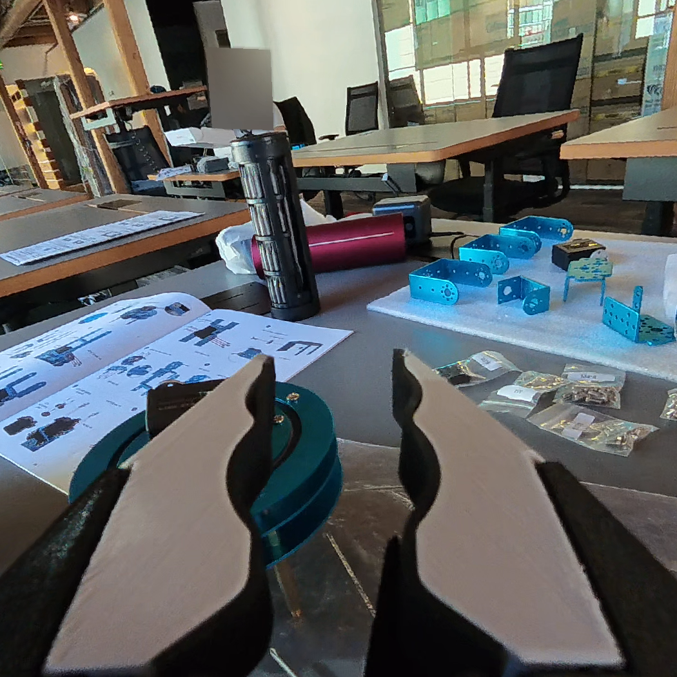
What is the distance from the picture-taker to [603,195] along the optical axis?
402.6cm

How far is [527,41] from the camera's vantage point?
442.1 centimetres

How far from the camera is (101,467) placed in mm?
232

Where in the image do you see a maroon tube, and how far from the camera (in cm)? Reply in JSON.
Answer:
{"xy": [352, 242], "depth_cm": 68.5}

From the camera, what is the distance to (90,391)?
48.8 cm

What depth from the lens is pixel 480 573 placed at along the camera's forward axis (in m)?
0.069

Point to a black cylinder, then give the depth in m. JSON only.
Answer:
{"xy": [278, 233], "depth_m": 0.543}

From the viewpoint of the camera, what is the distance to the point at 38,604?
6.5 centimetres

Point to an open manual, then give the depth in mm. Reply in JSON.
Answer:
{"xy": [97, 380], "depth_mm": 508}

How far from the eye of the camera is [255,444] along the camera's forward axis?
10.0 centimetres

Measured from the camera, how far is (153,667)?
0.057 meters
